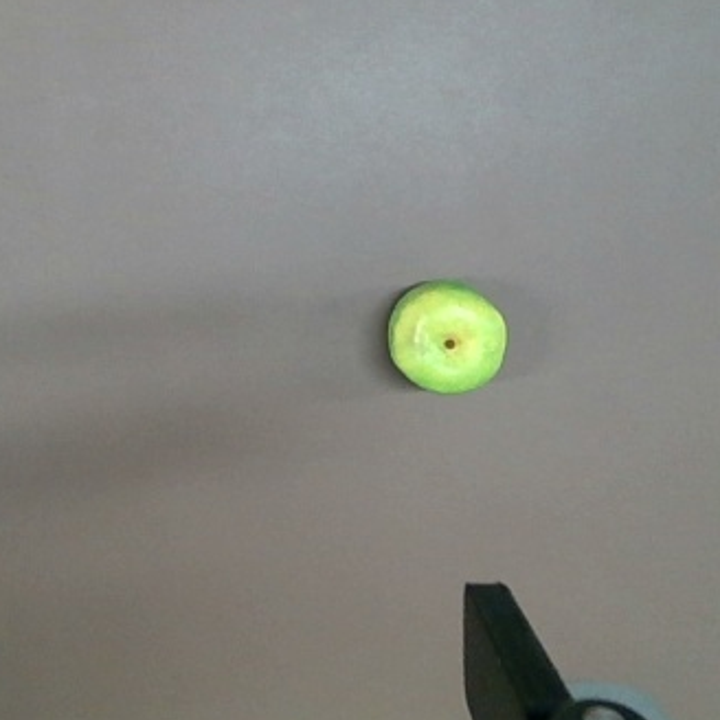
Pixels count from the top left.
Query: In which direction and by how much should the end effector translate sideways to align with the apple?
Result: 13.5 cm right to line up with the apple.
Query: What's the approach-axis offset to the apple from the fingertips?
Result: Around 41.2 cm forward.
